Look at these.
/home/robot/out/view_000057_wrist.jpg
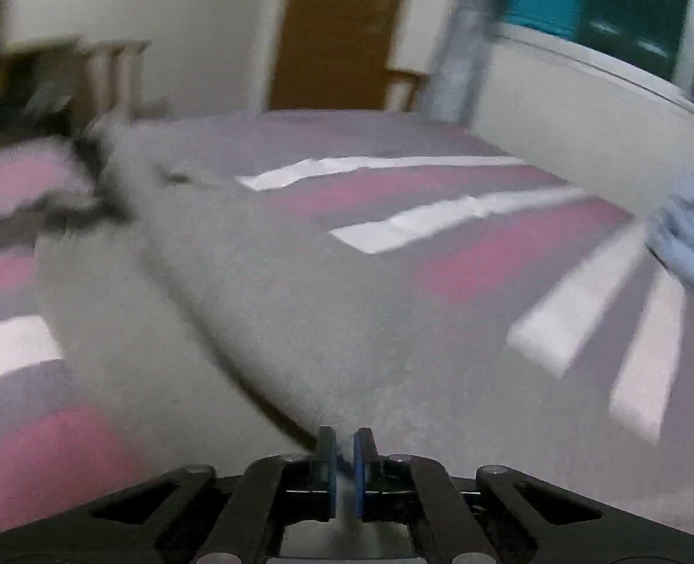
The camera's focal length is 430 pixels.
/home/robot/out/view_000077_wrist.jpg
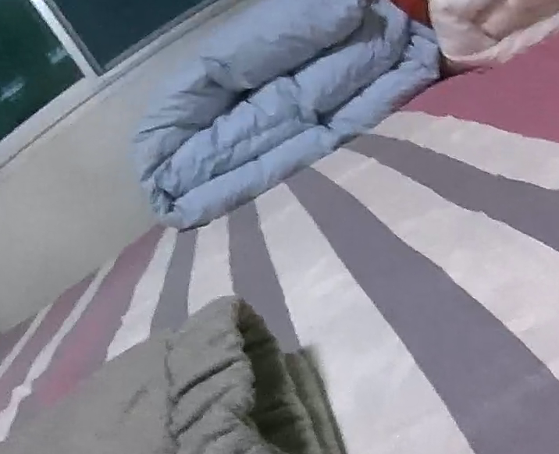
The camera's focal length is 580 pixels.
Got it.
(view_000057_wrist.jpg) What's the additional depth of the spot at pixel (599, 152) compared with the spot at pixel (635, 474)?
about 1.17 m

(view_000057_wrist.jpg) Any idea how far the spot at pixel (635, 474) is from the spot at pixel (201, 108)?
about 2.39 m

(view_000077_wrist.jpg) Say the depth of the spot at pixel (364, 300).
about 0.40 m

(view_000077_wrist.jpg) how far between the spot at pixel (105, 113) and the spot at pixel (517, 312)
about 1.72 m

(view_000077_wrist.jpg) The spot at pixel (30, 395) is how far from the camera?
about 0.68 m

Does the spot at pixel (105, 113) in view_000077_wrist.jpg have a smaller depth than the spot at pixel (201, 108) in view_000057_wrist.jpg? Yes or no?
yes

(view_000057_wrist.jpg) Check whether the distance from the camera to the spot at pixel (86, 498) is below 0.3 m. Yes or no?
yes

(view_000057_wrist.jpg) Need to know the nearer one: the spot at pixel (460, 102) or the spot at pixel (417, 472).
the spot at pixel (417, 472)

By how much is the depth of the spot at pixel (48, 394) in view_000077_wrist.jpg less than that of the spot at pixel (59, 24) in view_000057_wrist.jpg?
0.72 m

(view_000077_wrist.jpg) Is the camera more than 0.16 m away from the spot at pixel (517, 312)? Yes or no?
yes

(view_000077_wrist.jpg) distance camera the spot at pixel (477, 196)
about 0.45 m

